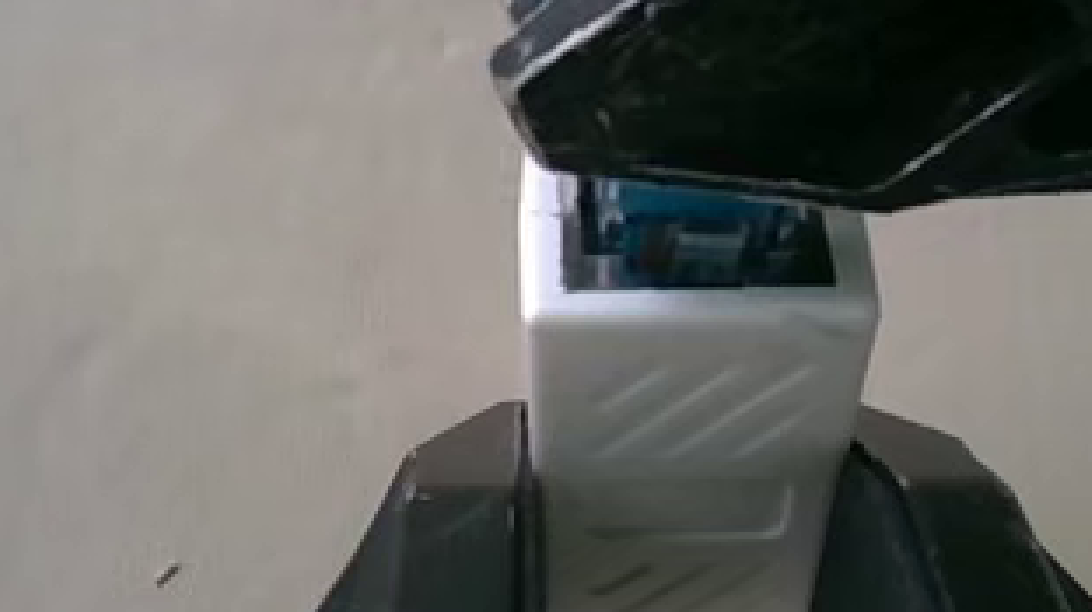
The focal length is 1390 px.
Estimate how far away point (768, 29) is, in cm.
6.2
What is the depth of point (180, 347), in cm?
11.1
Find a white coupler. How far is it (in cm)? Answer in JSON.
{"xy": [694, 445], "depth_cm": 8.5}
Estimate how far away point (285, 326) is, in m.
0.113
